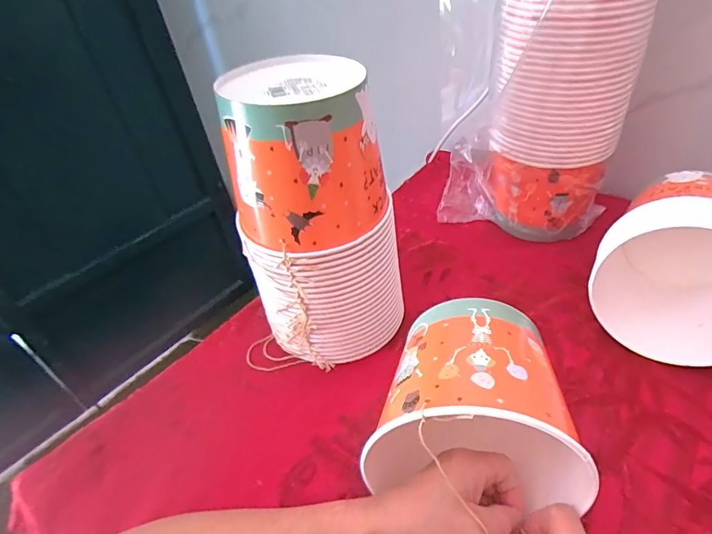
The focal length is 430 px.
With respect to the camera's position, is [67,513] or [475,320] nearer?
[475,320]

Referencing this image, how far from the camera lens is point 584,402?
418 millimetres

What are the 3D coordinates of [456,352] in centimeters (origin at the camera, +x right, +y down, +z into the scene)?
(7.7, 6.5, 32.1)

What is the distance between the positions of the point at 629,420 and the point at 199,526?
0.390 metres

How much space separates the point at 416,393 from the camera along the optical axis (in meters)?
0.303

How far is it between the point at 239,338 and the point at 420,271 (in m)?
0.255

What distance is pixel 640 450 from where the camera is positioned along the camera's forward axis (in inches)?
14.85

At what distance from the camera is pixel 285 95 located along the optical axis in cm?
38.3

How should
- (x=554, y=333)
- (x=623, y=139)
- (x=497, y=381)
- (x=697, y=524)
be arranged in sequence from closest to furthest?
1. (x=497, y=381)
2. (x=697, y=524)
3. (x=554, y=333)
4. (x=623, y=139)

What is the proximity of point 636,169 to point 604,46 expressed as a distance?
0.985 ft

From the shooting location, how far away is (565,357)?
458 millimetres

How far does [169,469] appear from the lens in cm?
43.5

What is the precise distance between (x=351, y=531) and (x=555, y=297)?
368 millimetres

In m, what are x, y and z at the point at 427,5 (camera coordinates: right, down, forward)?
(0.150, -0.543, 0.882)

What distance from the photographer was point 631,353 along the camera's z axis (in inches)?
17.69

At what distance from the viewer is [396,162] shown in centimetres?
110.1

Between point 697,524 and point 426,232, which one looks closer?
point 697,524

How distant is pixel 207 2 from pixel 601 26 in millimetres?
1093

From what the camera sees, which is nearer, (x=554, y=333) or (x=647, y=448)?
(x=647, y=448)

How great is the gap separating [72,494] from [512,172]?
2.004 ft

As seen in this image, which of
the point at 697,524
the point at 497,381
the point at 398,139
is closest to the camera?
the point at 497,381

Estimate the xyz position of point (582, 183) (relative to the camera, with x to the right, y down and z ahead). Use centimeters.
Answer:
(30.5, -11.2, 55.3)

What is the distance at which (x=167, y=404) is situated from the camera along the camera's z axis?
496 millimetres
